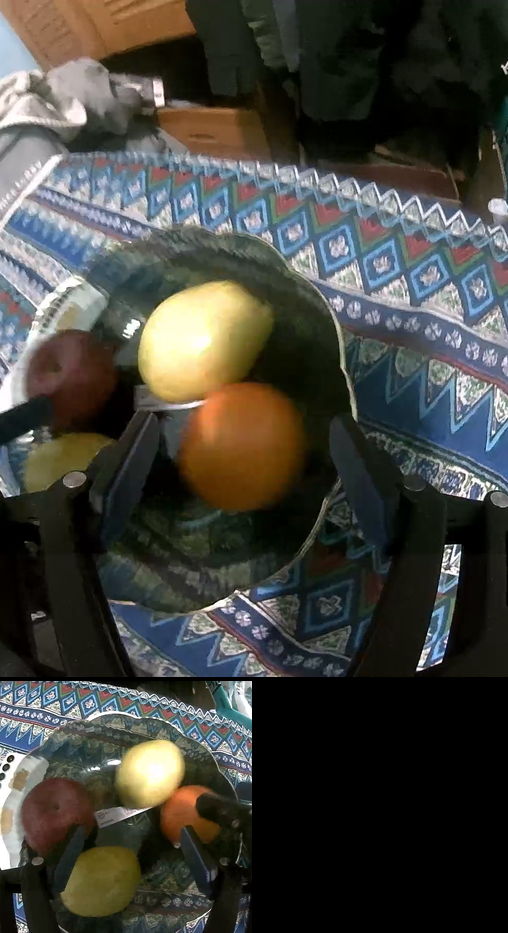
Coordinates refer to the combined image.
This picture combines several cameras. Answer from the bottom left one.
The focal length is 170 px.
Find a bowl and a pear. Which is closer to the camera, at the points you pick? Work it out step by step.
Bowl: at (210, 761), depth: about 18.5 cm
Pear: at (150, 772), depth: about 15.0 cm
Compare the depths: 15.0 < 18.5
Closer to the camera: pear
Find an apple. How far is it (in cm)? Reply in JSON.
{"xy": [54, 814], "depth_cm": 12.4}
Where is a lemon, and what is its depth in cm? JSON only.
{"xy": [102, 881], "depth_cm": 10.9}
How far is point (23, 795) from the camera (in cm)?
17.1
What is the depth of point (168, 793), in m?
0.159
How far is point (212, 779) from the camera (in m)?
0.182
